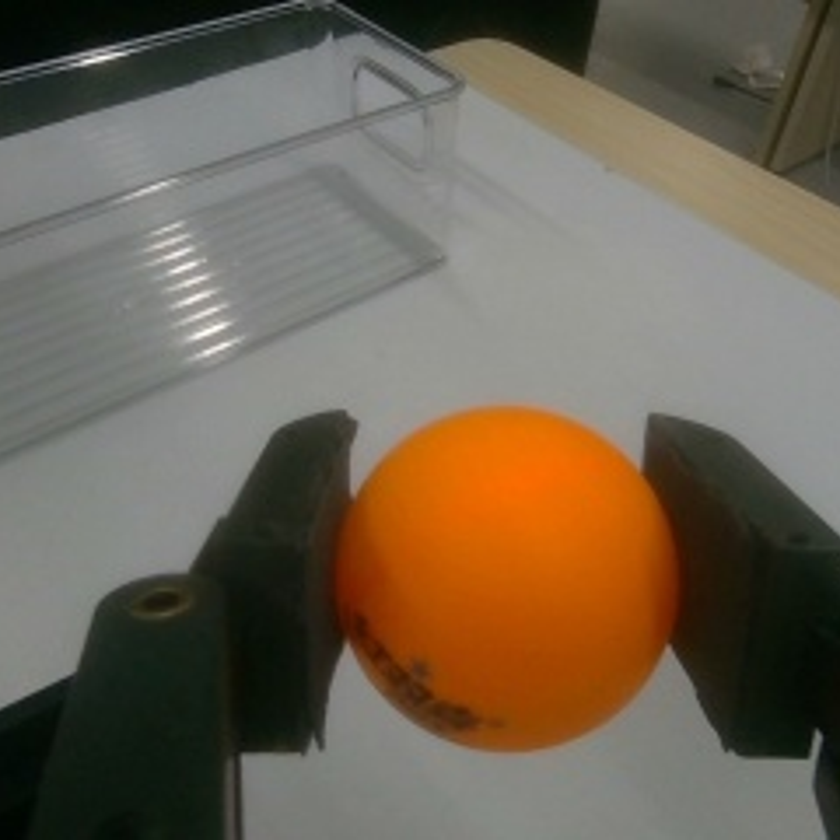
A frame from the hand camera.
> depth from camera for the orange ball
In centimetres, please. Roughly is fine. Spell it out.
Seven centimetres
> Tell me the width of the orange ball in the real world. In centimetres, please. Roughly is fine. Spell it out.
Four centimetres
